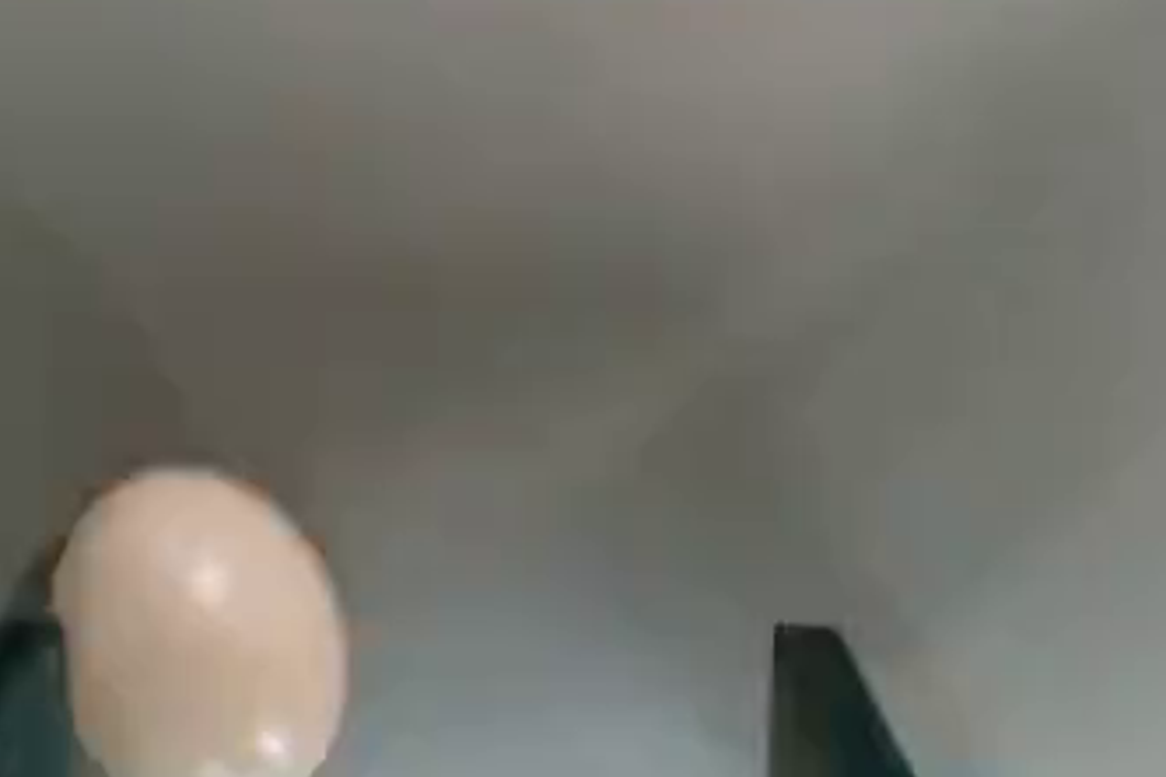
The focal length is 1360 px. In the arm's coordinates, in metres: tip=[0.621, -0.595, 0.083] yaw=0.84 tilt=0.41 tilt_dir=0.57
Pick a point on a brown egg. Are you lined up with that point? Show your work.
Brown egg: pixel (201, 621)
Where the gripper would land: (277, 425)
Gap right in the picture ≈ -0.021 m
Gap up in the picture ≈ -0.004 m
Picture right, in the arm's axes = (cos(yaw), sin(yaw)) = (cos(0.84), sin(0.84)) = (0.667, 0.745)
Picture up, in the arm's axes = (-sin(yaw), cos(yaw)) = (-0.745, 0.667)
Move = gap right × picture right + gap up × picture up = -0.021 × (0.667, 0.745) + (-0.004) × (-0.745, 0.667) = (-0.011, -0.018) m
Target = tip + move = (0.621, -0.595) + (-0.011, -0.018) = (0.610, -0.613) m
Distance to move = √((-0.011)² + (-0.018)²) = 0.021 m
Lined up (within 0.02 m)? 0.021 ≥ 0.02, so no
